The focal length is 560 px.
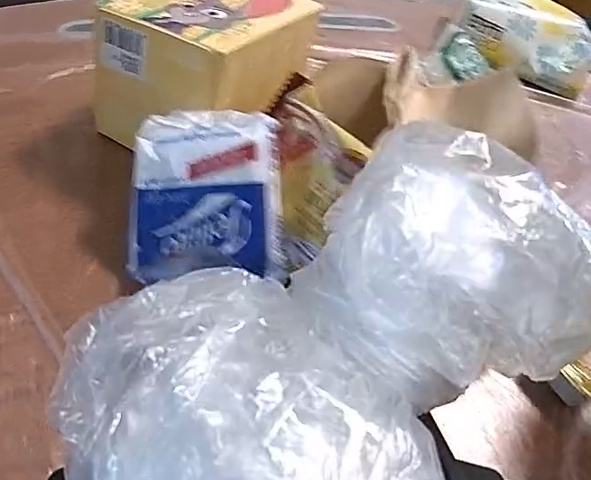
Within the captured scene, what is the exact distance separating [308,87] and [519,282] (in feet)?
0.554

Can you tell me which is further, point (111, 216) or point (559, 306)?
point (111, 216)

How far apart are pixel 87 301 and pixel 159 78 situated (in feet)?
0.331

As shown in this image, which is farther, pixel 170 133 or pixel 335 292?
pixel 170 133

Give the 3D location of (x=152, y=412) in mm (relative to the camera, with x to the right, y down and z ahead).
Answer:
(-20, 24, 73)

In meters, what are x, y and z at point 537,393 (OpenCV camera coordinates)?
(0.104, 0.064, 0.215)

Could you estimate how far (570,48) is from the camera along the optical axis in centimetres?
41.3

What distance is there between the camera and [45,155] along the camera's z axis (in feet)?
0.849

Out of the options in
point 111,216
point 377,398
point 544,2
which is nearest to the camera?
point 377,398

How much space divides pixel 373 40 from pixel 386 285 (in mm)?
373

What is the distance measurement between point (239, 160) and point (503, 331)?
5.31 inches

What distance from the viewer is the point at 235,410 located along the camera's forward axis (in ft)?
0.242

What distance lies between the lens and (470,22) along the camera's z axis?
41.3cm

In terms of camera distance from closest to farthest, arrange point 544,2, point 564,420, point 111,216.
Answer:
point 564,420 → point 111,216 → point 544,2

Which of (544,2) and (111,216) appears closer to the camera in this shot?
(111,216)

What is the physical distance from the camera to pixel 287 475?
0.227ft

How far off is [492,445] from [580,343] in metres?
0.121

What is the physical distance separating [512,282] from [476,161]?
24 mm

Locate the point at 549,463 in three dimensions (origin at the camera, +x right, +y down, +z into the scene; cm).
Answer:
(10.3, 8.7, 19.2)

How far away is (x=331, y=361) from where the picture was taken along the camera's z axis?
0.085m

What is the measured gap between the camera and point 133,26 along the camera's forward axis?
8.64 inches

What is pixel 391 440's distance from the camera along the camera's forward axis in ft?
0.260

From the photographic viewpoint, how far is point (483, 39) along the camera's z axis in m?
0.415
